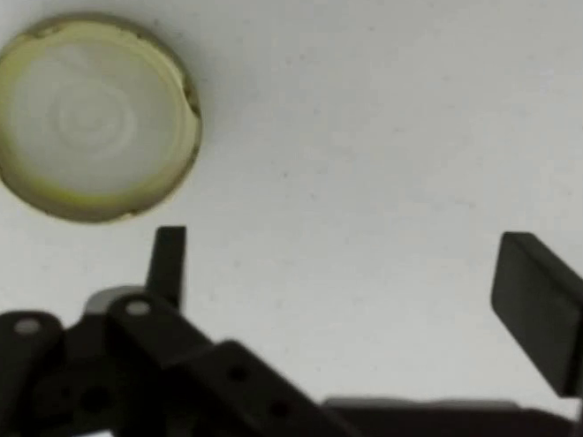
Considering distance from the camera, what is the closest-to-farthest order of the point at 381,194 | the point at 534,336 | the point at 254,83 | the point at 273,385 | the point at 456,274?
the point at 273,385 → the point at 534,336 → the point at 254,83 → the point at 381,194 → the point at 456,274

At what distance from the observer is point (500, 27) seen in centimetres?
20.4

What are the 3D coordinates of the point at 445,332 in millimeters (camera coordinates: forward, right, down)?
(268, 61, 45)

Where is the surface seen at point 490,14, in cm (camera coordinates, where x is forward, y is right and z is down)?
(20.2, 6.0, -6.3)

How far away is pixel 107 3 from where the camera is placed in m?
0.178

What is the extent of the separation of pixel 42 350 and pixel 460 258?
180 millimetres

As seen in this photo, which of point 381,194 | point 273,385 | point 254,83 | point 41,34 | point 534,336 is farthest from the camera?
point 381,194

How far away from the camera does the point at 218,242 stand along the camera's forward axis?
0.227m

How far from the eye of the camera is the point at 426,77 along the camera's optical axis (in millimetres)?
209

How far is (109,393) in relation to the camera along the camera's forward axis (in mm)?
114

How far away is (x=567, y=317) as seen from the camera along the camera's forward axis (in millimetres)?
138

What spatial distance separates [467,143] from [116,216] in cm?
12.0

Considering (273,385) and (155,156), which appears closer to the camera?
(273,385)

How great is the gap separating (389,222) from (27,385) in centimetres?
16.1

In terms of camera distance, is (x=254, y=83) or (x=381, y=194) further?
(x=381, y=194)

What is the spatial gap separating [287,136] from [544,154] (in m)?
0.091

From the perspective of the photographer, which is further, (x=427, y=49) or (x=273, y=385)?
(x=427, y=49)

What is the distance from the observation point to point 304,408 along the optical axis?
8.8 cm

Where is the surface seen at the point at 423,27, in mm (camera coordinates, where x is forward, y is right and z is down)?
(200, 40, -58)

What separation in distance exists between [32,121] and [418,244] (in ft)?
0.463

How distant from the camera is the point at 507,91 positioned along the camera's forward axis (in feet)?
0.710

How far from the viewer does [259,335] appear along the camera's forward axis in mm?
253

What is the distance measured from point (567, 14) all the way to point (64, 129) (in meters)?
0.160
